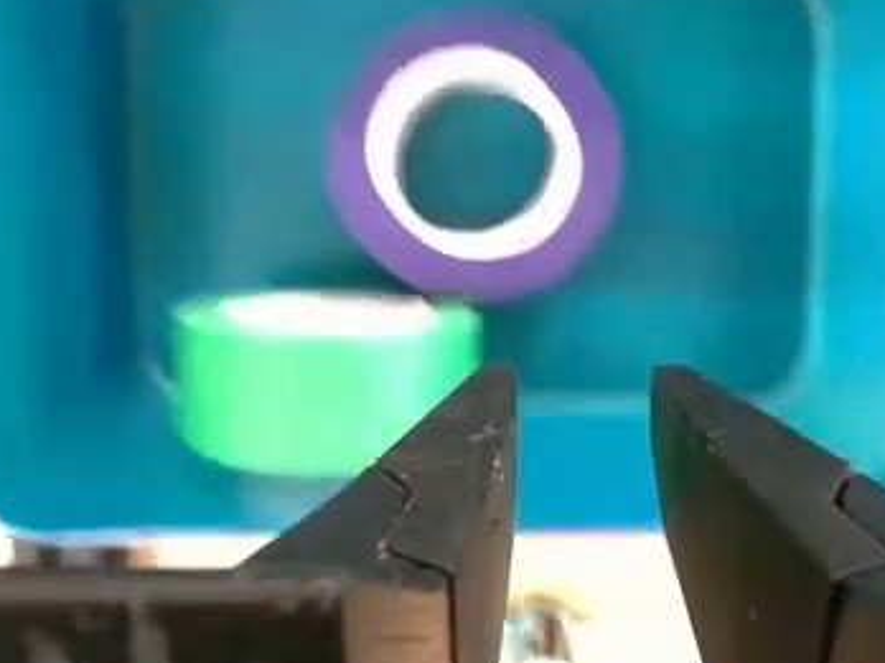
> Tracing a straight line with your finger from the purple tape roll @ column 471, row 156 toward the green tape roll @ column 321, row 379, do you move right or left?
left
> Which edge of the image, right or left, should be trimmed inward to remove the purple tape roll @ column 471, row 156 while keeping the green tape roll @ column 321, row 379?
right
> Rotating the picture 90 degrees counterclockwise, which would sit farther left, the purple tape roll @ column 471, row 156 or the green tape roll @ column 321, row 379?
the purple tape roll
